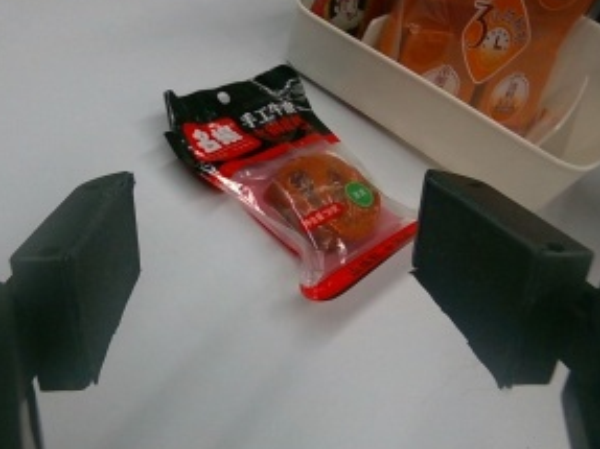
From where this photo was taken, how far away is the packet at (291, 182)?
A) 6 in B) 2 in C) 3 in D) 10 in
Answer: D
Find the depth of the surface at (103, 216).
A) 2 in B) 1 in C) 3 in
Answer: C
Quick one: depth of the surface at (51, 188)?
A) 16 in B) 8 in C) 63 in D) 32 in
Answer: B
Need depth of the surface at (435, 115) from the camera.
A) 12 in B) 26 in
Answer: A
Has the surface at (506, 293) got more than 6 in of space between it and the camera?
A) Yes B) No
Answer: B
